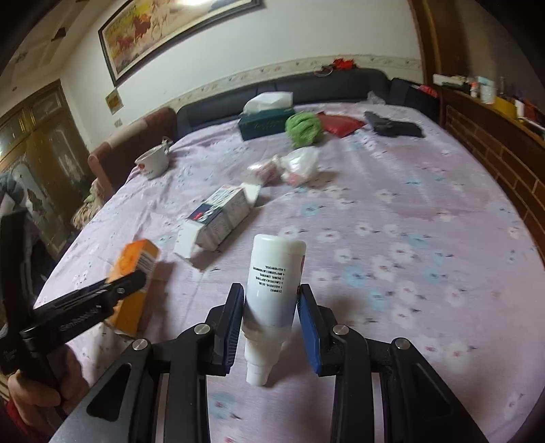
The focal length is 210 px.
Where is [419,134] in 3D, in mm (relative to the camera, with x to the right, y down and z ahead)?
(316, -212, 314)

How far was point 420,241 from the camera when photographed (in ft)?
0.540

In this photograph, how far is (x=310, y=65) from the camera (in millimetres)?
1208

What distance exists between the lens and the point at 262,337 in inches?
3.95

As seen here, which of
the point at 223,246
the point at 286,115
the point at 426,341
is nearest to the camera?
the point at 426,341

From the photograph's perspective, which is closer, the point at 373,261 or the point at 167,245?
the point at 373,261

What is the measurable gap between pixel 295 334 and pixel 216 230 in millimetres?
134

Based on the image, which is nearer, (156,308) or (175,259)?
(156,308)

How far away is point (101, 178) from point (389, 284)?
6.009 ft

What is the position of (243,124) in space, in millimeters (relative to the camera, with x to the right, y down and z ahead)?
(-62, -265, 450)

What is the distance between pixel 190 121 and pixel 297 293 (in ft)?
6.255

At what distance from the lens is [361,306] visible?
5.60 inches

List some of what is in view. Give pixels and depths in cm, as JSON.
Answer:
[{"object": "bottle", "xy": [273, 279], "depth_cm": 10.2}, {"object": "red packet", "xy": [341, 124], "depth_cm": 38.4}, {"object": "cloth", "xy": [409, 204], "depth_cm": 20.1}, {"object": "cup", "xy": [153, 164], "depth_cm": 45.3}, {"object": "tissue box", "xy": [266, 123], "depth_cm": 44.5}, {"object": "white-and-blue carton", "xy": [218, 218], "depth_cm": 21.7}]

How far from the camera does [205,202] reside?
0.237 metres

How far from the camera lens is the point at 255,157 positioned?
1.261 feet

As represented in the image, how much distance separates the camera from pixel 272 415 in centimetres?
9.9

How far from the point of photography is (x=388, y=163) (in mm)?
269

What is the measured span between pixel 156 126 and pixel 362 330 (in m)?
2.077
